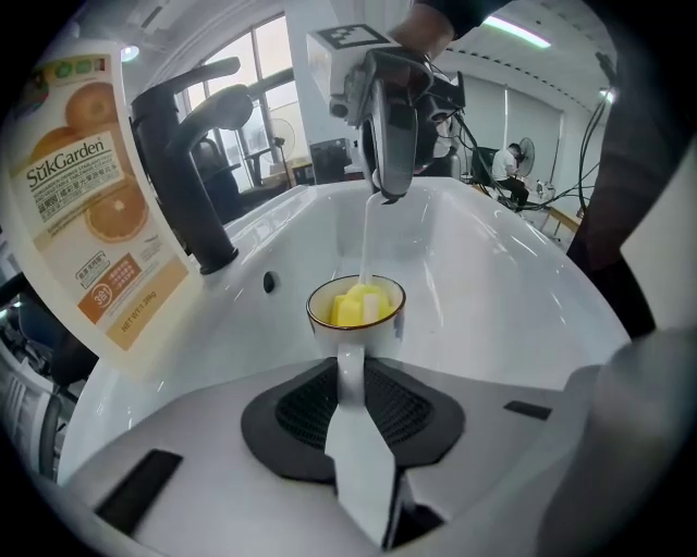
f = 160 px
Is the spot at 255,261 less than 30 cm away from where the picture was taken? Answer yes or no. Yes.
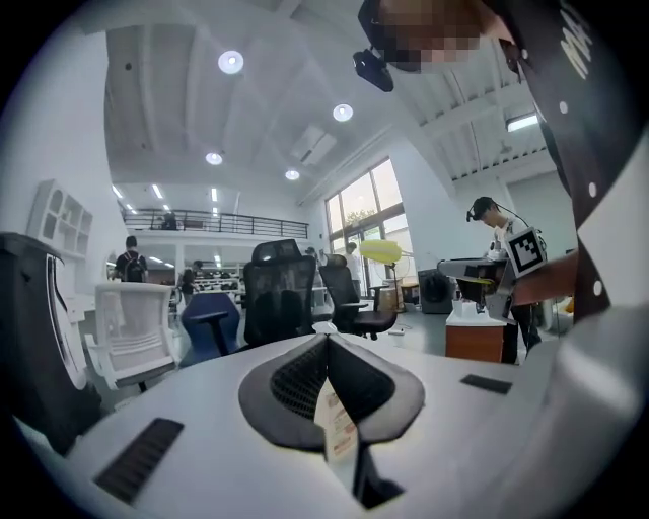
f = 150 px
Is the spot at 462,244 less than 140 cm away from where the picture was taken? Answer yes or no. No.
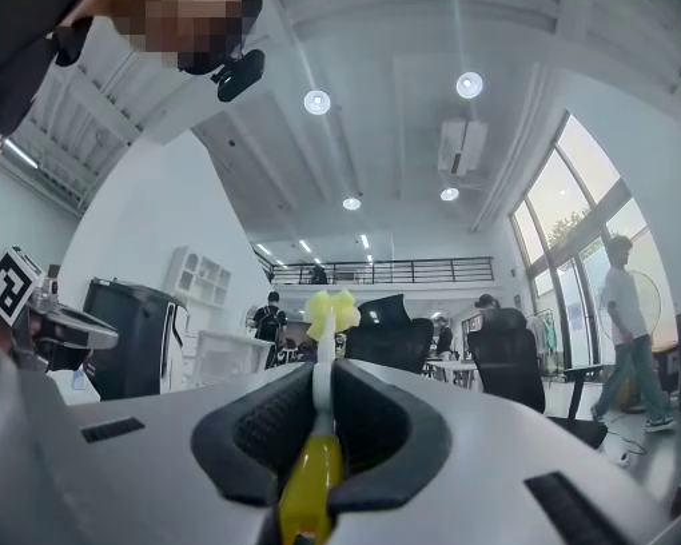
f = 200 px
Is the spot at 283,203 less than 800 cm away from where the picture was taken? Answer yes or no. Yes.
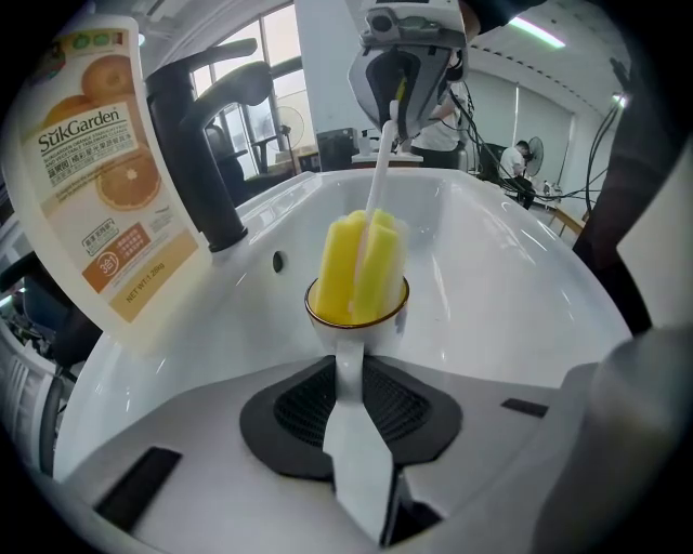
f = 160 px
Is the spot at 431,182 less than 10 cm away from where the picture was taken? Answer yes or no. No.
